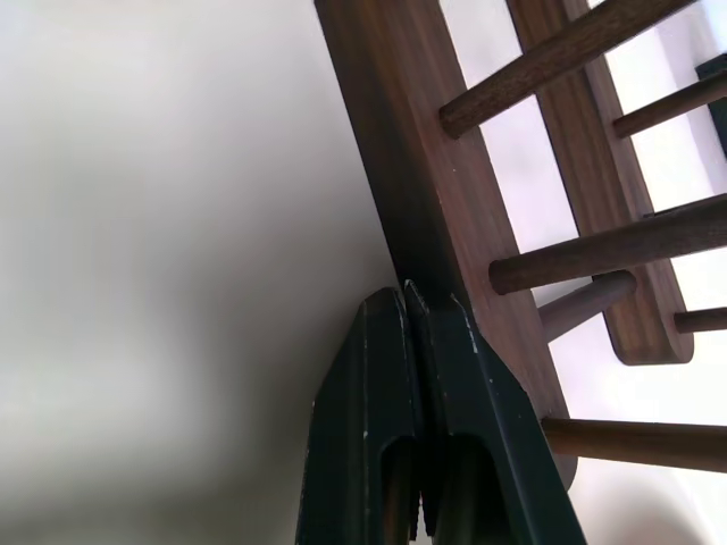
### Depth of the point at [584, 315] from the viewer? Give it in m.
Approx. 0.139m.

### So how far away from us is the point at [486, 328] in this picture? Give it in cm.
Approx. 9.7cm.

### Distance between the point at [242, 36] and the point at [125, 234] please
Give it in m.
Approx. 0.051m.

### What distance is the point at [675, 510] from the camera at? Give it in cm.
Approx. 15.8cm.

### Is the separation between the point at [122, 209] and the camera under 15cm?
Yes.

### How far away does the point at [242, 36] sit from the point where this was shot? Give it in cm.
Approx. 9.7cm.

